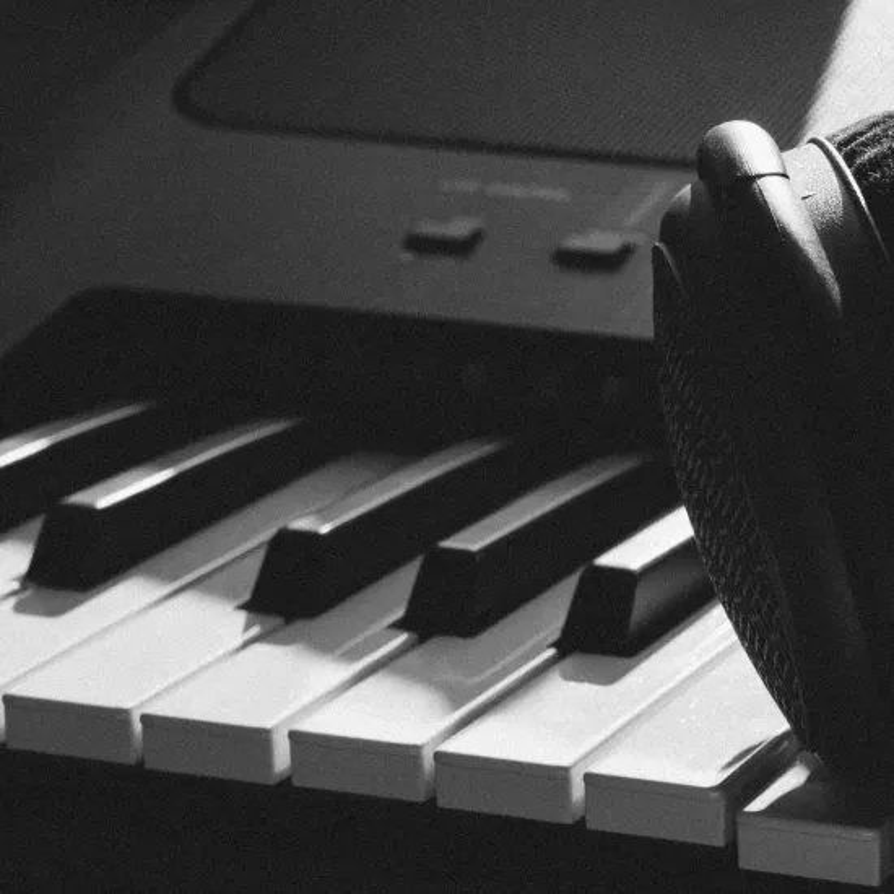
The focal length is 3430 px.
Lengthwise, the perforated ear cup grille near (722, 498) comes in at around 7.5 centimeters.
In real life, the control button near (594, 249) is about 1.7 centimeters long.
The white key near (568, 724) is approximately 2.3 centimeters in width.
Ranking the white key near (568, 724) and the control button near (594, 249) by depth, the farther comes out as the control button.
